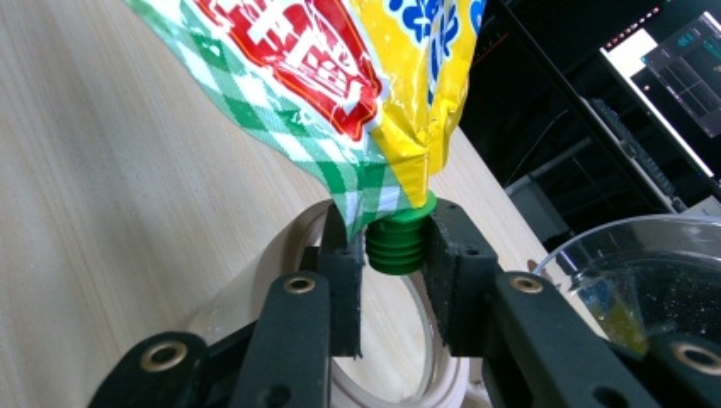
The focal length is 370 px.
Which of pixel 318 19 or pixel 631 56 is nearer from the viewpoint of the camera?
pixel 318 19

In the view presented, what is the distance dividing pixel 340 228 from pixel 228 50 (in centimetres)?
4.7

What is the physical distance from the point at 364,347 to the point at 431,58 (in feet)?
0.613

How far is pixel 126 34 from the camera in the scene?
235 millimetres

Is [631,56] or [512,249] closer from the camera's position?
[512,249]

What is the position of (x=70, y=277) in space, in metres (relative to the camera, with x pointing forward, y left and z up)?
(0.147, 0.115, -0.029)

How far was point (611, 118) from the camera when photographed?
4.467ft

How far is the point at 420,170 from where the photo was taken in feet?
0.273

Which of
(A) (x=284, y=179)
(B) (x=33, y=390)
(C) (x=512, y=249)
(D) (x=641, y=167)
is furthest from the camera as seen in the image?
(D) (x=641, y=167)

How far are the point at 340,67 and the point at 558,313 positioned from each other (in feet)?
0.196

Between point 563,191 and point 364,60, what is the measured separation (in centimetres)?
190.3

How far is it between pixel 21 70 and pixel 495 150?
6.472 ft

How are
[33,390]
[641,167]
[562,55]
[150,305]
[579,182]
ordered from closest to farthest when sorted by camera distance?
[33,390]
[150,305]
[641,167]
[562,55]
[579,182]

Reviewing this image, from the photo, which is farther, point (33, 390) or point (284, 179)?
point (284, 179)

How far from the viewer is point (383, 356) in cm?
22.9

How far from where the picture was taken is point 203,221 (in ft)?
0.651

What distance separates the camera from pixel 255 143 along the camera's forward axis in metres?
0.258

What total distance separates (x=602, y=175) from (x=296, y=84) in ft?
6.517

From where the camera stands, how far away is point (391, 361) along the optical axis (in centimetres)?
23.1

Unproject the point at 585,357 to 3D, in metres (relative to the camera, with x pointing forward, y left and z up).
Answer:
(0.055, -0.034, -0.023)

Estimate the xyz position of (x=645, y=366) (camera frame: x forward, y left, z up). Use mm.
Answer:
(61, -48, -27)

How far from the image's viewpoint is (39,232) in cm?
14.8

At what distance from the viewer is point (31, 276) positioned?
0.456 feet
